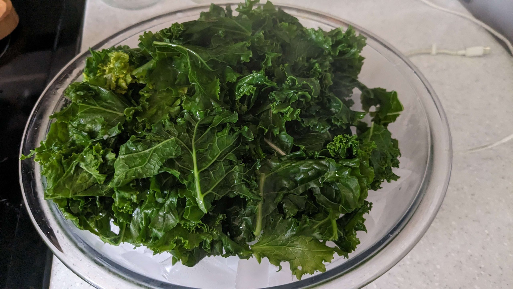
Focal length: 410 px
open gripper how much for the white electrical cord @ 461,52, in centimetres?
0.4 cm
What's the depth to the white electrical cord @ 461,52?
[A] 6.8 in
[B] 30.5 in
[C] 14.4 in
C
